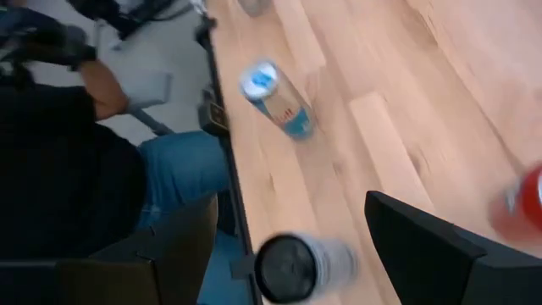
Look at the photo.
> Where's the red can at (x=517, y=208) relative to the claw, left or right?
Right.
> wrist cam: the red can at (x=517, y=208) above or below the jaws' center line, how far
9.4 cm down.
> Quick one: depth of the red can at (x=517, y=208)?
27.6 cm.
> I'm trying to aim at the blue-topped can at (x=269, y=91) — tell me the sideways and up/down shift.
1.0 cm to the left, 1.3 cm up.
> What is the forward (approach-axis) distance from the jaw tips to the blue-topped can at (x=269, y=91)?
21.2 cm.
